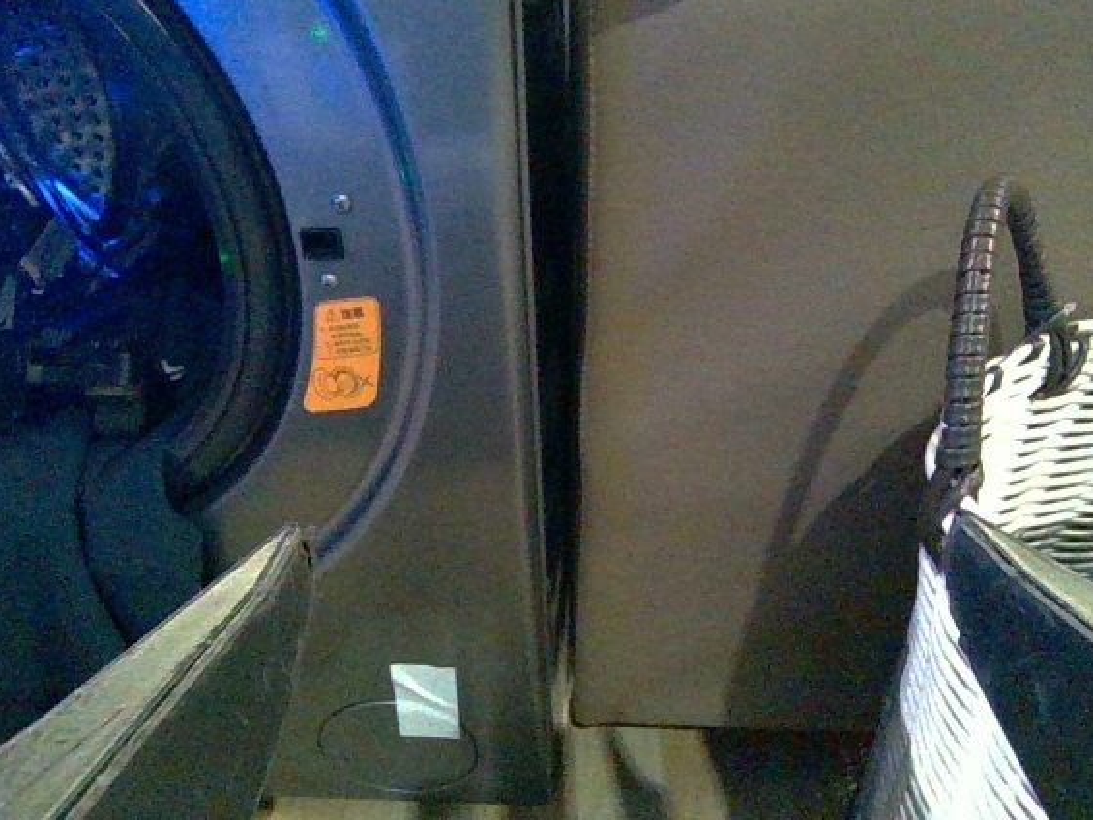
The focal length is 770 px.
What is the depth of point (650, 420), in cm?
36.0
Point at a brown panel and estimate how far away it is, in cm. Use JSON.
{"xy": [761, 277], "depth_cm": 31.5}
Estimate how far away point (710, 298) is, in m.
0.323
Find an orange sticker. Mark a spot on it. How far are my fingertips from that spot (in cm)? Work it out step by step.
Where the fingertips would meet: pixel (606, 538), depth ~ 10.0 cm
Orange sticker: pixel (343, 356), depth ~ 33.8 cm
Forward = object depth - fingertip depth = 33.8 - 10.0 = 23.8 cm
Right of the fingertips ~ -9.7 cm
Down from the fingertips ~ -2.6 cm
Distance = sqrt(forward**2 + right**2 + down**2) = sqrt(23.8**2 + (-9.7)**2 + (-2.6)**2) = 25.8 cm
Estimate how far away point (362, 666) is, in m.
0.436
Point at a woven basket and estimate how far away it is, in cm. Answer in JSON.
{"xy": [1066, 453], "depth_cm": 32.2}
